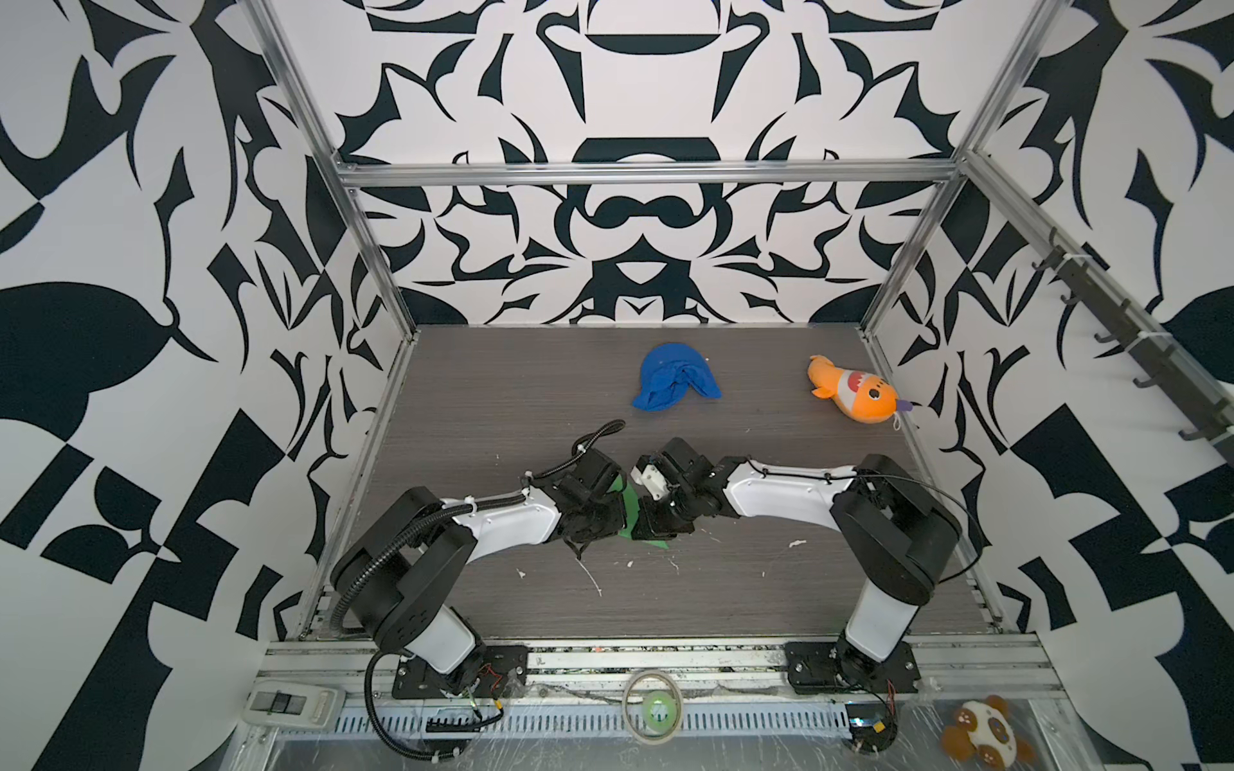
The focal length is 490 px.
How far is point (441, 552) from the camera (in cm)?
45.6
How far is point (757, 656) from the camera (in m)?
0.78
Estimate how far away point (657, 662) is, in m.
0.77
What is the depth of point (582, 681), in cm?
74.8
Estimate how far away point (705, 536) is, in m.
0.90
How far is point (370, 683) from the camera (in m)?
0.70
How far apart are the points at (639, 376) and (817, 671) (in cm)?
65.7
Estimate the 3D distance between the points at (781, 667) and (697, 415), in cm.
49.6
